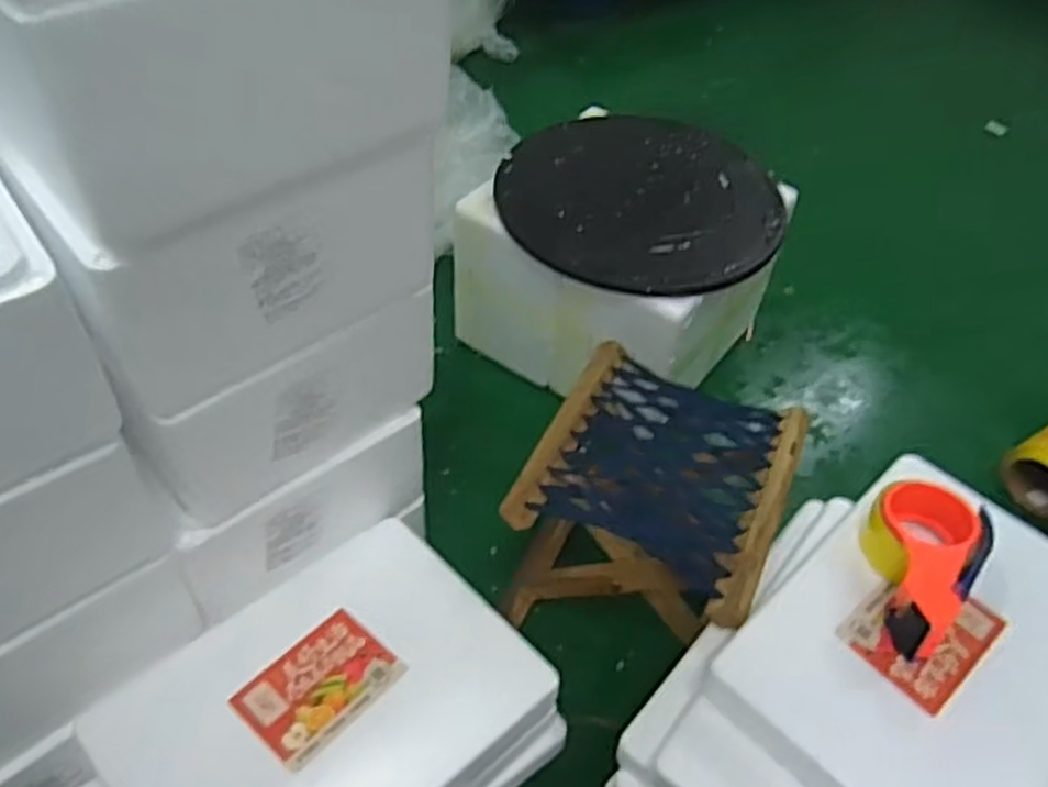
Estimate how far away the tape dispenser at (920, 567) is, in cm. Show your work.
Opposite edges: (969, 502), (894, 648)
Physical span ≈ 14.2 cm
Apparent span = √((969 − 894)² + (648 − 502)²) = 164 px
Focal length ≈ 850 px
Distance = focal length × physical span ÷ apparent span = 850 × 14.2 ÷ 164 = 73.6 cm
